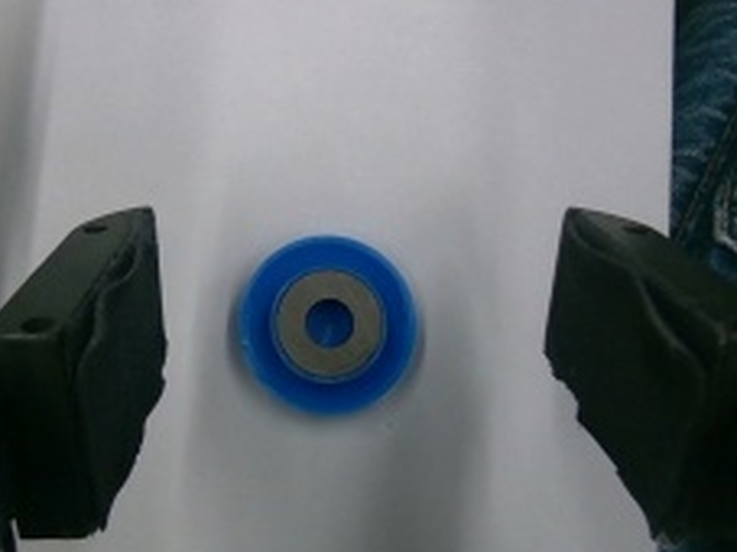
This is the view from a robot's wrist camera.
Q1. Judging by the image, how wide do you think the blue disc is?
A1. 1.2 inches.

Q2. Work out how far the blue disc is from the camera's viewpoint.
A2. 4.6 inches.

